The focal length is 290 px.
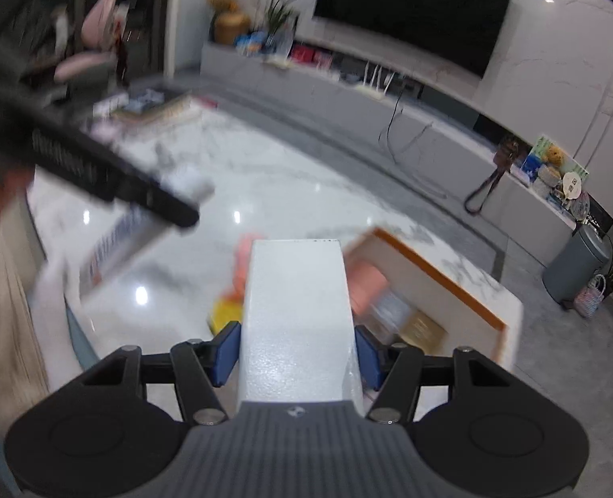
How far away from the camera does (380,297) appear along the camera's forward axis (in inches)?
15.62

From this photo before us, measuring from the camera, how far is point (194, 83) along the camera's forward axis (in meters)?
2.188

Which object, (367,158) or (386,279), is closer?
(386,279)

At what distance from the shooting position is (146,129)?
2.154 feet

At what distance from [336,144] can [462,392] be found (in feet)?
5.918

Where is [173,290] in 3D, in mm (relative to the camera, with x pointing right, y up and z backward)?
(-187, -58, -391)

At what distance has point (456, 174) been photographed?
1.534 metres

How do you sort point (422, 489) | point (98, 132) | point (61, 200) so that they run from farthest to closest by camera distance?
1. point (98, 132)
2. point (61, 200)
3. point (422, 489)

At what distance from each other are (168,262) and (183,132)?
44.9 cm

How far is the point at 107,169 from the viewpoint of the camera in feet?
0.339

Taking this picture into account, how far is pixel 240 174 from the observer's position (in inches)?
24.05

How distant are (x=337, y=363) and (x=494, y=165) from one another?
1.698 metres

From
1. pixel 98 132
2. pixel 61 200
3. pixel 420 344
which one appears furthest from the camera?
pixel 98 132

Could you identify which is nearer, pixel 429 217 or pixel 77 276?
pixel 77 276

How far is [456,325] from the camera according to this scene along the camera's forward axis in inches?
14.25

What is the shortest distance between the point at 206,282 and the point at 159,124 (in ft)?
1.734

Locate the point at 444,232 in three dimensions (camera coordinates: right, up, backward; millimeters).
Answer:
(666, 85, -1346)

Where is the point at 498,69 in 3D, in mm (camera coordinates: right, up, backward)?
(1114, 1041, -1238)

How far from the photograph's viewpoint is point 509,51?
1123mm

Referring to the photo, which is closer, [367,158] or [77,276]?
[77,276]

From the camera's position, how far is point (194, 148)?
655mm

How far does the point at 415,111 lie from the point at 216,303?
5.609 feet

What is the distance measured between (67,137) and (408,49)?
6.623 feet
